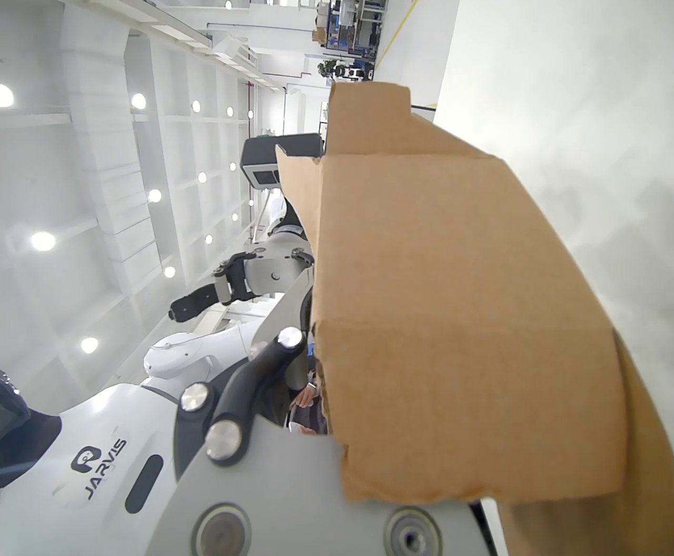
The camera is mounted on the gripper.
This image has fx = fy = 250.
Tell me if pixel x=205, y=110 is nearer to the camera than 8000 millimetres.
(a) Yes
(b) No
(a)

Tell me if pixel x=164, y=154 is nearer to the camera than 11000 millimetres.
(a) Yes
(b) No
(a)

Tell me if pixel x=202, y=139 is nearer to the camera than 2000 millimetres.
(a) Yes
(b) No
(b)

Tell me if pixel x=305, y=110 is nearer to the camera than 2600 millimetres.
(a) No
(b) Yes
(a)

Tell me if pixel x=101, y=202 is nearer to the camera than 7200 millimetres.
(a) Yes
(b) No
(a)

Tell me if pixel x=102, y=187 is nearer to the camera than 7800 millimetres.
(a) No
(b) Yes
(b)

